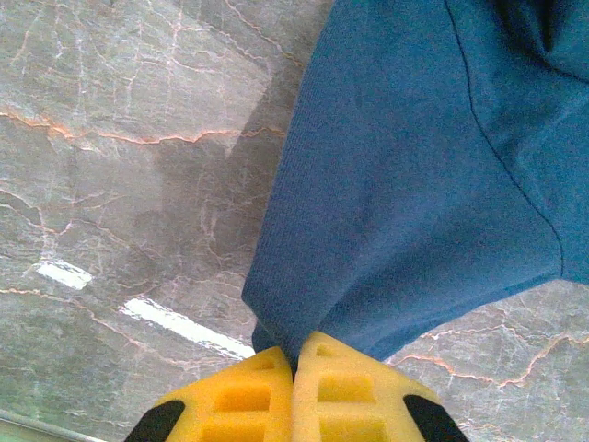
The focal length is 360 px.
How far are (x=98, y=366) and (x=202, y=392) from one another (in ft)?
0.427

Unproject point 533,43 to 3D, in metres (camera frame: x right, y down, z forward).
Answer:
(0.123, -0.090, 0.181)

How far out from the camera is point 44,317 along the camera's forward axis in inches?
6.27

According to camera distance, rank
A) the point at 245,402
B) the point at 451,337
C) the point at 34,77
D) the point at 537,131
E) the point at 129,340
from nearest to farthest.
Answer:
the point at 245,402, the point at 34,77, the point at 129,340, the point at 537,131, the point at 451,337

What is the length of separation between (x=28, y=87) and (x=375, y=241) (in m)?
0.169

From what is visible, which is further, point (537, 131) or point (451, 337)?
point (451, 337)

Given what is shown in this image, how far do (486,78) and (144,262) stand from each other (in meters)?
0.198

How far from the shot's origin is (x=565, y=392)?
25.2 centimetres

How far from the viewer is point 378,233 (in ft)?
0.617

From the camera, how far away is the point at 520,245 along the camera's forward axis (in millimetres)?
208

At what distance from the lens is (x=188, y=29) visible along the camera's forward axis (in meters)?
0.156

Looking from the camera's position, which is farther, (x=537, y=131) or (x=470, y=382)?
(x=470, y=382)

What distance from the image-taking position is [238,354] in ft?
0.609

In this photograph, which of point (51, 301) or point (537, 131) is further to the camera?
point (537, 131)

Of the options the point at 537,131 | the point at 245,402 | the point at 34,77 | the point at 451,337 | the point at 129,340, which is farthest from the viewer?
the point at 451,337

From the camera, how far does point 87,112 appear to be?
5.96 inches

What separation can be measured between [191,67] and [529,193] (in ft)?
0.639

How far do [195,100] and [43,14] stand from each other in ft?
0.213

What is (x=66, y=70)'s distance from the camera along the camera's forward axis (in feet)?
0.483

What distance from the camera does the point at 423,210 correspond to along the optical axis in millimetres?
195

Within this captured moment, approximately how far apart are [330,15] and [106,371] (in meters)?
0.198

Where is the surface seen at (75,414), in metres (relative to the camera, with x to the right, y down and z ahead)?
(-0.101, 0.091, 0.169)

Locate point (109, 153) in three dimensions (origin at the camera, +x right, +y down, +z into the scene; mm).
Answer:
(-78, -30, 156)
